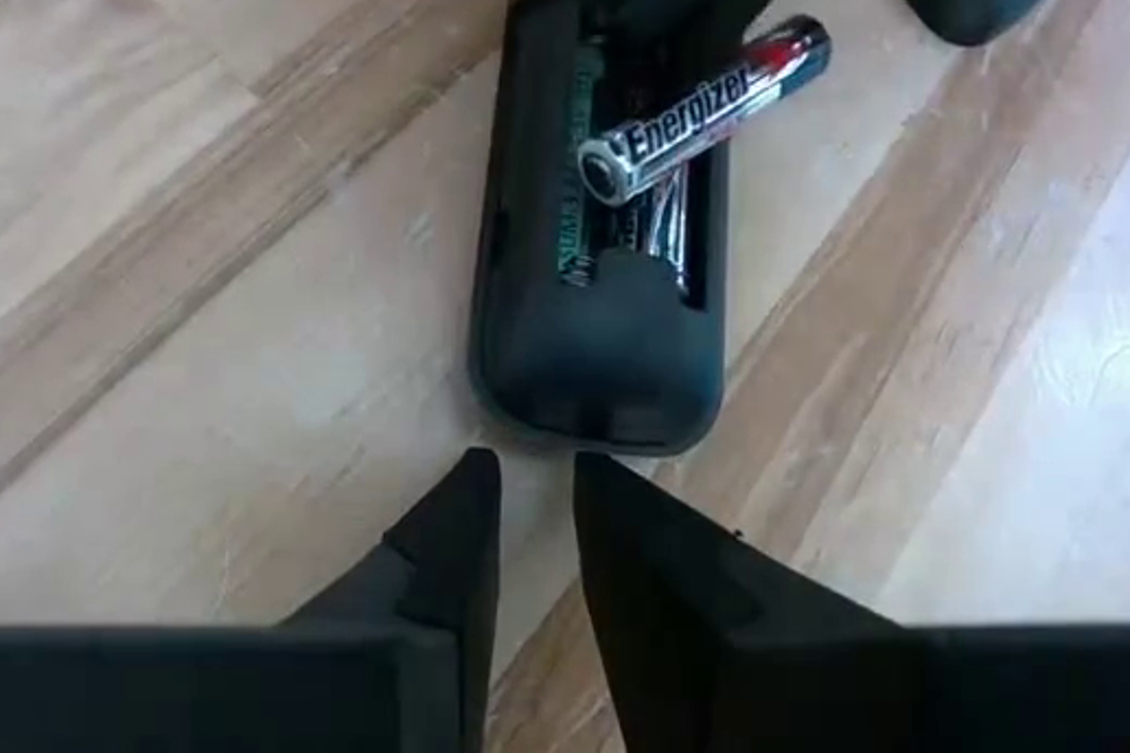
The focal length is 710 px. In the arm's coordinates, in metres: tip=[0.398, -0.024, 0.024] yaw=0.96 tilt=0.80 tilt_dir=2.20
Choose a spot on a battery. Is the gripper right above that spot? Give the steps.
Battery: pixel (701, 106)
Where the gripper would land: (537, 490)
Offset right in the image ~ 0.015 m
Offset up in the image ~ 0.052 m
Image right, in the arm's axes = (cos(yaw), sin(yaw)) = (cos(0.96), sin(0.96)) = (0.574, 0.819)
Image up, in the arm's axes = (-sin(yaw), cos(yaw)) = (-0.819, 0.574)
Move = offset right * image right + offset up * image up = 0.015 * (0.574, 0.819) + 0.052 * (-0.819, 0.574) = (-0.034, 0.042) m
Goal = tip + move = (0.398, -0.024) + (-0.034, 0.042) = (0.364, 0.018) m
Distance to move = sqrt((-0.034)**2 + 0.042**2) = 0.054 m
Lined up (within 0.02 m)? 0.054 >= 0.02, so no
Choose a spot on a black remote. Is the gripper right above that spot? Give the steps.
Black remote: pixel (601, 381)
Where the gripper would land: (537, 490)
Offset right in the image ~ 0.004 m
Offset up in the image ~ 0.013 m
Image right, in the arm's axes = (cos(yaw), sin(yaw)) = (cos(0.96), sin(0.96)) = (0.574, 0.819)
Image up, in the arm's axes = (-sin(yaw), cos(yaw)) = (-0.819, 0.574)
Move = offset right * image right + offset up * image up = 0.004 * (0.574, 0.819) + 0.013 * (-0.819, 0.574) = (-0.008, 0.011) m
Goal = tip + move = (0.398, -0.024) + (-0.008, 0.011) = (0.390, -0.013) m
Distance to move = sqrt((-0.008)**2 + 0.011**2) = 0.014 m
Lined up (within 0.02 m)? 0.014 < 0.02, so yes
